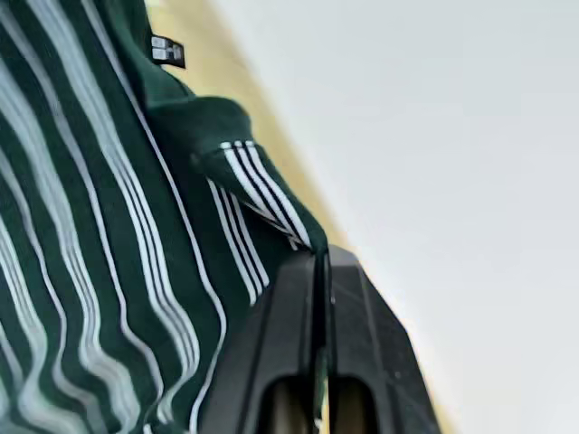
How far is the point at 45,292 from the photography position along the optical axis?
0.167 m

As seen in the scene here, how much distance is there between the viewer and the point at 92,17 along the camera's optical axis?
0.144 metres

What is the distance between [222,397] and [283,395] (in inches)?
0.49

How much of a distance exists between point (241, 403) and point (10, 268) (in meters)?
0.196

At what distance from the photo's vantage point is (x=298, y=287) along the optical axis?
68mm

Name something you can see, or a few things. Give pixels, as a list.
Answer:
- neck tag (164, 50)

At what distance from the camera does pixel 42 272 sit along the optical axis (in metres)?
0.165

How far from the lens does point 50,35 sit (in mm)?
145

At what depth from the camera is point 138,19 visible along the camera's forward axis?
0.151 meters

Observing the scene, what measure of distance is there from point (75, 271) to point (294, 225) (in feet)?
0.500

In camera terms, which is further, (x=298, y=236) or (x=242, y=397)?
(x=298, y=236)

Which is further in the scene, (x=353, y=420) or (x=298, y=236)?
(x=298, y=236)

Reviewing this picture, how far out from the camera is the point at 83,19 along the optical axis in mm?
144

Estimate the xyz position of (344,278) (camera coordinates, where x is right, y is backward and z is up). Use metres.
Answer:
(0.012, -0.070, -0.012)

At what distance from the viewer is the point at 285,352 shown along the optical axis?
59 mm

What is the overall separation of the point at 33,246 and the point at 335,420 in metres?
0.199

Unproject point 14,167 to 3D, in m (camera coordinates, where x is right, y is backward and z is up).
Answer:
(-0.161, -0.156, 0.037)
